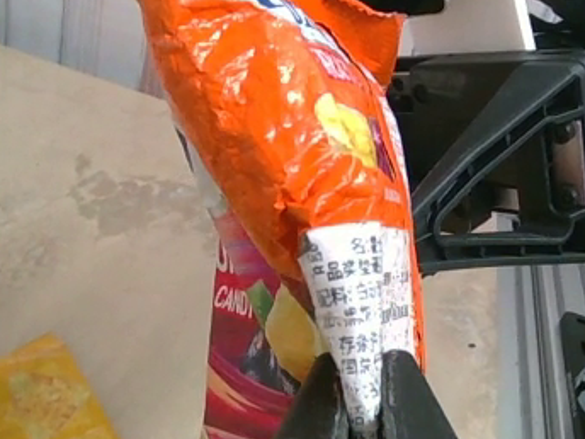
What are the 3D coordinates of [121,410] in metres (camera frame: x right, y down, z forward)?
(-0.099, 0.111, 0.411)

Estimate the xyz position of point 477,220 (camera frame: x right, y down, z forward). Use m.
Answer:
(0.063, 0.000, 0.223)

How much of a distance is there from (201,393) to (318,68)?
37.4 centimetres

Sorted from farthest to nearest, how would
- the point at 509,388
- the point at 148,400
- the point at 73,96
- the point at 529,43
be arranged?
the point at 73,96, the point at 509,388, the point at 148,400, the point at 529,43

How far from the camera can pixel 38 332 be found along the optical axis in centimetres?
44.4

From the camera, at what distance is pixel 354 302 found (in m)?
0.08

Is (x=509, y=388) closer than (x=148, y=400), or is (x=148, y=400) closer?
(x=148, y=400)

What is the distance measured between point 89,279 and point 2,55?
36.9cm

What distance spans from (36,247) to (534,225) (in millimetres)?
394

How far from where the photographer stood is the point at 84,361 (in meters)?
0.43

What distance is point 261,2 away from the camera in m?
0.09

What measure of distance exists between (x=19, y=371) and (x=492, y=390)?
0.31 m

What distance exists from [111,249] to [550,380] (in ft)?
1.15

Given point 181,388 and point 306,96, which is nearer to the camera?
point 306,96

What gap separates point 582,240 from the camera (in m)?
0.21

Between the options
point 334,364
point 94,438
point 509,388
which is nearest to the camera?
point 334,364

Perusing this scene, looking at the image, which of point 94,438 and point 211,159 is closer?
point 211,159

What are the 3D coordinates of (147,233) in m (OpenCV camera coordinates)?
(-0.115, 0.010, 0.546)

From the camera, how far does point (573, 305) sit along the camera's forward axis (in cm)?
59.4

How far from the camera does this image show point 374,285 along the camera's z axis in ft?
0.26

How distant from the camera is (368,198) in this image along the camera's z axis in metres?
0.08

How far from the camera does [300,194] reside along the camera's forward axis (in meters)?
0.08

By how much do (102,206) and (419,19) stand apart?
1.262 feet
